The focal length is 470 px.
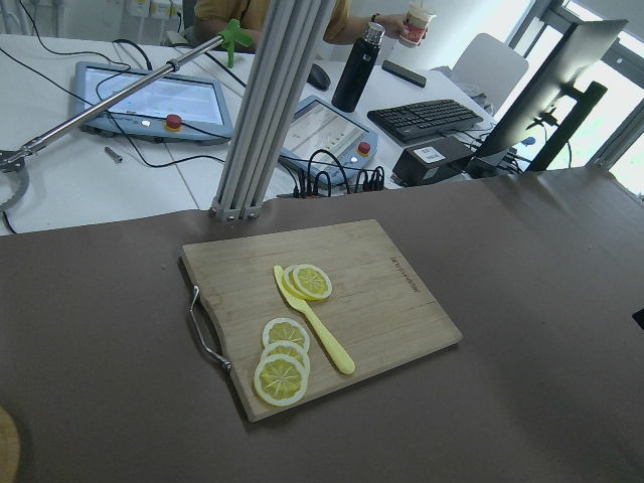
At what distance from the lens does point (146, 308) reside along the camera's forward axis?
0.531 metres

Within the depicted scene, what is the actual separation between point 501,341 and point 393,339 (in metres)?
0.201

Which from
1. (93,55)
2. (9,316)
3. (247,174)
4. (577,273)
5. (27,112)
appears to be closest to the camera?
(9,316)

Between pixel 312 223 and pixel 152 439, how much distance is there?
1.275ft

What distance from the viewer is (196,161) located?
914 millimetres

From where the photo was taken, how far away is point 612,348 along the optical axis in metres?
0.784

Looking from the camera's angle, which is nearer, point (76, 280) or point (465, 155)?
point (76, 280)

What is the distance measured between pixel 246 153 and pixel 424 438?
0.405 metres

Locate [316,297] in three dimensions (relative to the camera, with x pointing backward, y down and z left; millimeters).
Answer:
(-596, 68, 8)

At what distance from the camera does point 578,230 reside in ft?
3.417

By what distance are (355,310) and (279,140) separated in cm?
24.3

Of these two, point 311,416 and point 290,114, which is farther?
point 290,114

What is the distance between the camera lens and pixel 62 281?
518mm

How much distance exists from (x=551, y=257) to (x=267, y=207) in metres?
0.581

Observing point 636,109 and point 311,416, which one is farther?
point 636,109

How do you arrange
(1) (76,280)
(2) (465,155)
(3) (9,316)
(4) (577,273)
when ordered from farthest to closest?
(2) (465,155) → (4) (577,273) → (1) (76,280) → (3) (9,316)

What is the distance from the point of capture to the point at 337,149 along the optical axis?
107.0 cm

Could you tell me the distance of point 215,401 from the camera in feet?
1.588

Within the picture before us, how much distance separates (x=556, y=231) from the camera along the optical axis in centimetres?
100.4

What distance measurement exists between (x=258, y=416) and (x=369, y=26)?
1.000m

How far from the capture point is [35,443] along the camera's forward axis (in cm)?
40.1

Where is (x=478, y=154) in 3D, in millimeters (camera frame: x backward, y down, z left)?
(-1052, -202, -350)

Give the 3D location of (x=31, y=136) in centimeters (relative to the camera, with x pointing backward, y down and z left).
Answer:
(-80.6, -18.7, 50.2)
